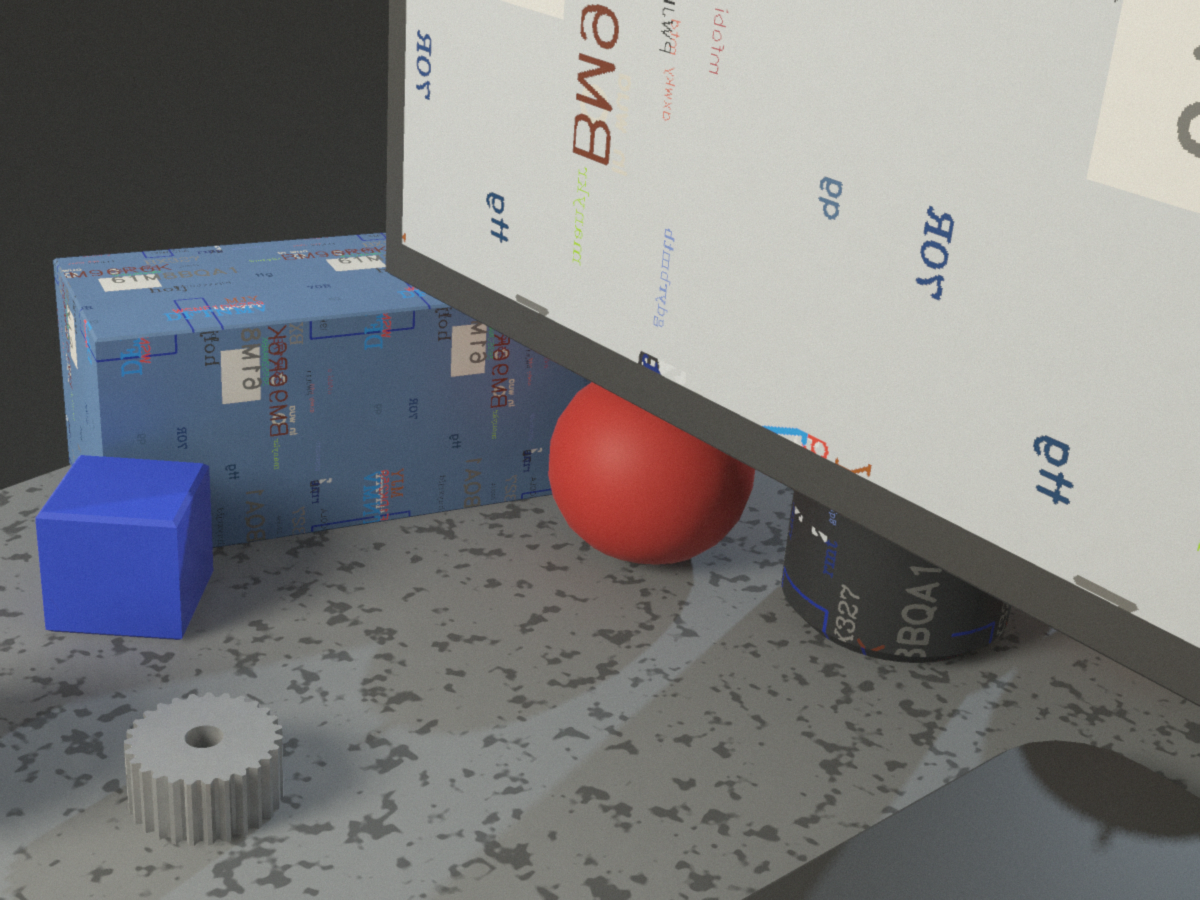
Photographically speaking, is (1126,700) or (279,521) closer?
(1126,700)

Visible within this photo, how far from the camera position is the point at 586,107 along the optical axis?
0.380m

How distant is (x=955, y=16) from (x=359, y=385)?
0.248 m

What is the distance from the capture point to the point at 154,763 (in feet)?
1.209

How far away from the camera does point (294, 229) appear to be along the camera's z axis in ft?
10.622

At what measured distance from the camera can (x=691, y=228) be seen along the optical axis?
36.2 cm

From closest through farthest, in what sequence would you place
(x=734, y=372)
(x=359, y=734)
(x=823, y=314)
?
(x=823, y=314), (x=734, y=372), (x=359, y=734)

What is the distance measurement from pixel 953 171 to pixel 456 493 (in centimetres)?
25.7

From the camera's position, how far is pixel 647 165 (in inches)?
14.49

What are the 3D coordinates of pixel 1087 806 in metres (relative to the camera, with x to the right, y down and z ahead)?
(0.119, 0.087, 0.391)

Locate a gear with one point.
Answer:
[204, 768]

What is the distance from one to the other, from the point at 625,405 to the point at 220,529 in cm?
13.0

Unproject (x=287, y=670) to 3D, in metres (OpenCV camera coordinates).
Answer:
(-0.085, 0.060, 0.437)

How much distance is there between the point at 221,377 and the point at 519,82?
0.446 feet

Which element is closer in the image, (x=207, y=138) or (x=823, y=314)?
(x=823, y=314)

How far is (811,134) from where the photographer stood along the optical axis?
32.8 centimetres

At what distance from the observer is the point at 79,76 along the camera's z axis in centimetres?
424.5

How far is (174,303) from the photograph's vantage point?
47.8 cm
